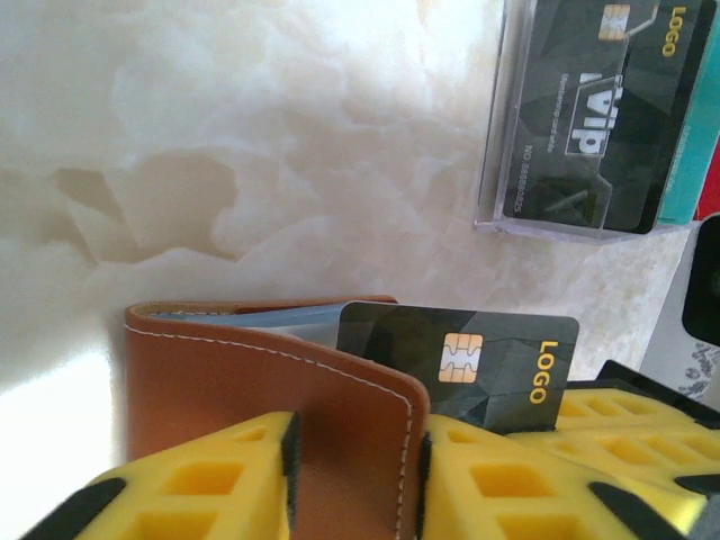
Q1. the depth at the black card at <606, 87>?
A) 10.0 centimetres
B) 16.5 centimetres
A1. B) 16.5 centimetres

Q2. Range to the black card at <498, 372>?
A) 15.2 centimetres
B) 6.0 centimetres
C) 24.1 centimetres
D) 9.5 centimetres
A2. D) 9.5 centimetres

